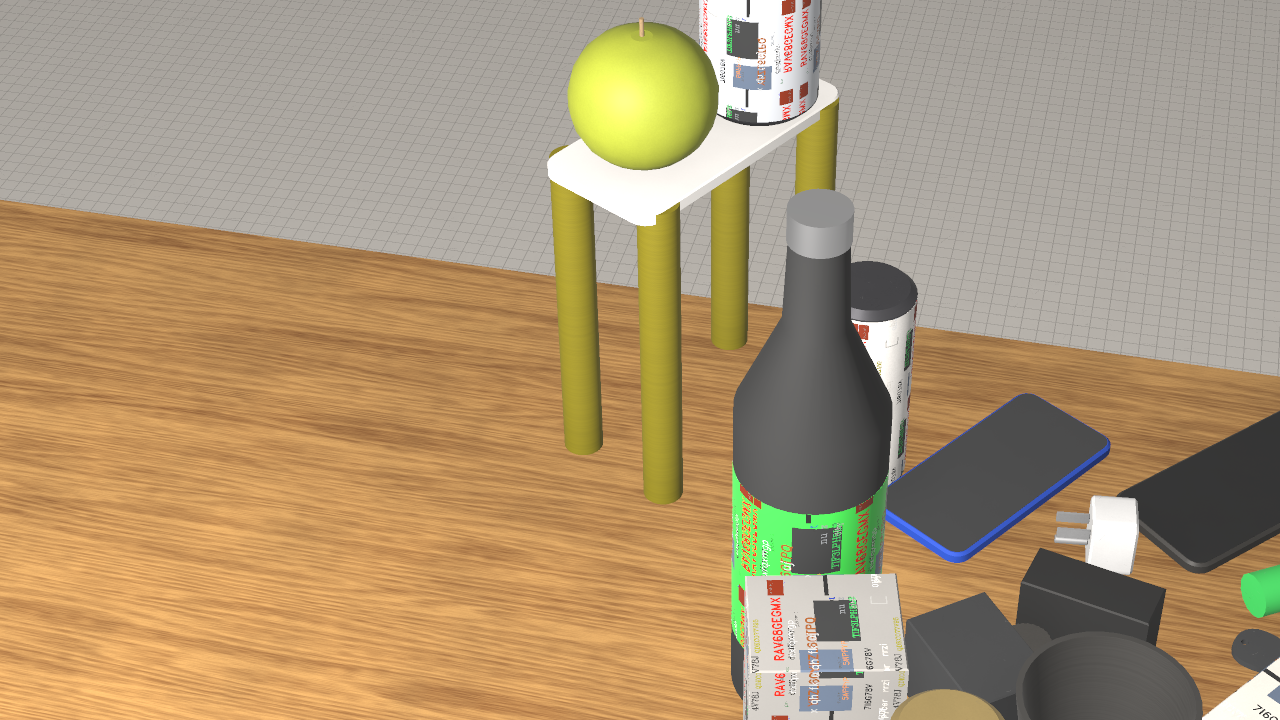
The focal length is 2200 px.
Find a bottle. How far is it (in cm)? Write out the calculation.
Location: (809, 424)
Endpoints: (733, 443), (889, 446)
Size in pixels = √((889 - 733)² + (446 - 443)²) = 156 px
Physical size ≈ 7.4 cm
Distance from the camera = focal length × physical size / size in pixels = 2200 × 7.4 / 156 = 104.4 cm
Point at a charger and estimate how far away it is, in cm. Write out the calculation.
Location: (1105, 532)
Endpoints: (1057, 529), (1137, 537)
Size in pixels = √((1137 - 1057)² + (537 - 529)²) = 80 px
Physical size ≈ 4.4 cm
Distance from the camera = focal length × physical size / size in pixels = 2200 × 4.4 / 80 = 121.0 cm
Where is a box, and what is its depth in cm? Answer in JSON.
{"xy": [967, 652], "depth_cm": 110.5}
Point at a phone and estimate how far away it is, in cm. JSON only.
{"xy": [992, 477], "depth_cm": 127.0}
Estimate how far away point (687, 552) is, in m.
1.239
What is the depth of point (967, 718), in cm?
96.4
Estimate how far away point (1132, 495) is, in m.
1.256
